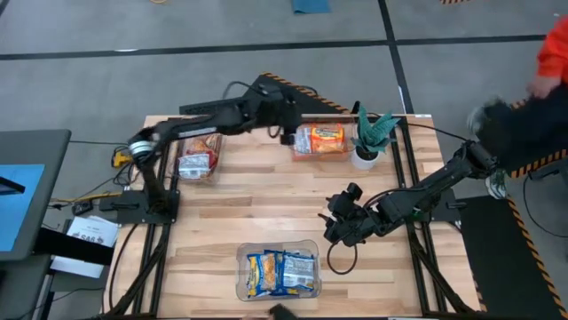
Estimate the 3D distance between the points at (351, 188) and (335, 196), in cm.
7.5
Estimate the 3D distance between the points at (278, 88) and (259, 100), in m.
0.143
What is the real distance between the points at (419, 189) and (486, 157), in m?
0.179
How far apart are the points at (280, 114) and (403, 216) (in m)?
0.427
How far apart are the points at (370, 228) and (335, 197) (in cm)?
12.3
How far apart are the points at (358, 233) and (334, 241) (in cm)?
13.7
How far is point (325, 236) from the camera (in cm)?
78.0
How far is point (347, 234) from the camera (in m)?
0.689
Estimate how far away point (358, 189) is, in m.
0.829
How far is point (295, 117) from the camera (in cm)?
80.0
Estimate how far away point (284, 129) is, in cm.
88.1
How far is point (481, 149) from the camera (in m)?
0.679
